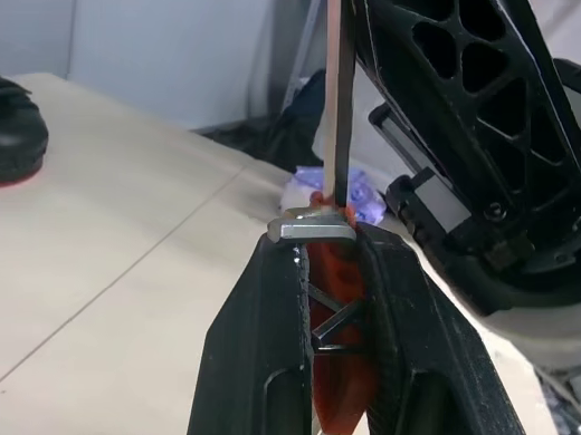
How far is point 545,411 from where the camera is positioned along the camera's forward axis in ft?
1.320

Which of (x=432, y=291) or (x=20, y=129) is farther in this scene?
(x=20, y=129)

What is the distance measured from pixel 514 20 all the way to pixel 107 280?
13.78 inches

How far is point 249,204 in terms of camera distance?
0.556 metres

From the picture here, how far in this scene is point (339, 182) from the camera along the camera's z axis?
90 millimetres

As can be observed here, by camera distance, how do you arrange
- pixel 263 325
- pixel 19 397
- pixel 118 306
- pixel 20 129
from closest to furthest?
pixel 263 325
pixel 19 397
pixel 118 306
pixel 20 129

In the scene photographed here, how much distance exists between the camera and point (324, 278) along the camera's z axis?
0.088m

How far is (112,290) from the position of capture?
0.348 m

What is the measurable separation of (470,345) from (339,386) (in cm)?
2.3

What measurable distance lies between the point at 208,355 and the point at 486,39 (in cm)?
6.7

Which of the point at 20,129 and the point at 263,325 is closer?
the point at 263,325

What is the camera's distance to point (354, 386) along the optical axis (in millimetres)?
73

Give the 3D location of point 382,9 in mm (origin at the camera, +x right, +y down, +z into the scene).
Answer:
(15, -35, 72)

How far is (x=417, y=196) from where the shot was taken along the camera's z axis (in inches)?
4.44

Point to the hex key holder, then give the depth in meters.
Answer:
[334,376], 0.077 meters

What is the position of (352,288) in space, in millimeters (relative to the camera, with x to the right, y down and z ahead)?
(12, 13, 84)

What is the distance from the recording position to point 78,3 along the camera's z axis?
85.0cm
